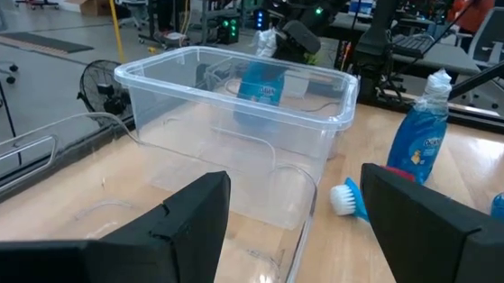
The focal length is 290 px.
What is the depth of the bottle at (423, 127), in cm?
41.0
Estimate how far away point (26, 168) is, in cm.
36.2
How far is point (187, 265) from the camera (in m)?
0.066
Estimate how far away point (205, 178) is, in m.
0.095
